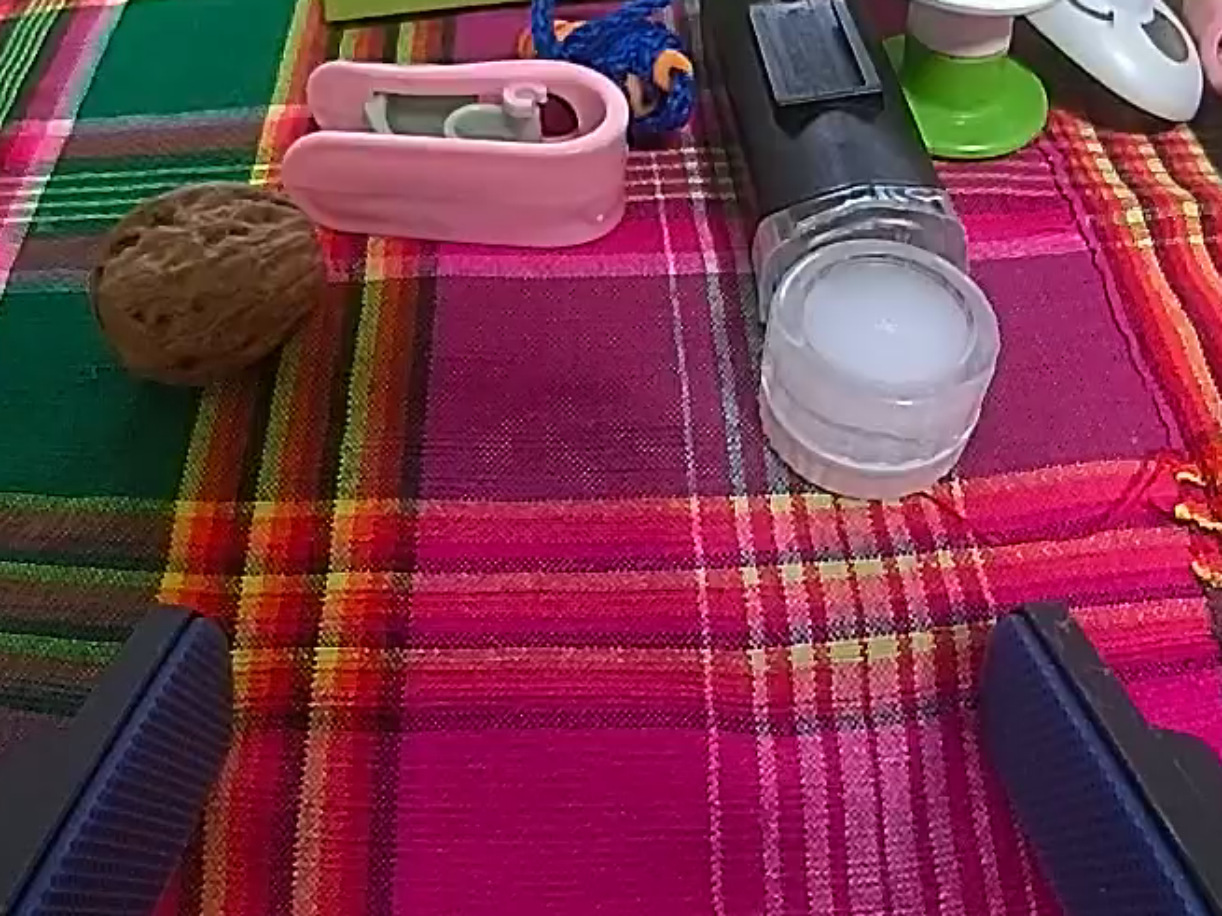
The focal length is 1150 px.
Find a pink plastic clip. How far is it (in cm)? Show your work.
Location: (469, 153)
Opposite edges: (284, 153), (627, 153)
Apparent size = 627 - 284 = 343 px
True size: about 4.7 cm
Depth = focal length * true size / apparent size = 1150 * 4.7 / 343 = 15.8 cm
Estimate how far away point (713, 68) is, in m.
0.17
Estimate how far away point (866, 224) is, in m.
0.14
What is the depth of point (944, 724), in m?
0.11
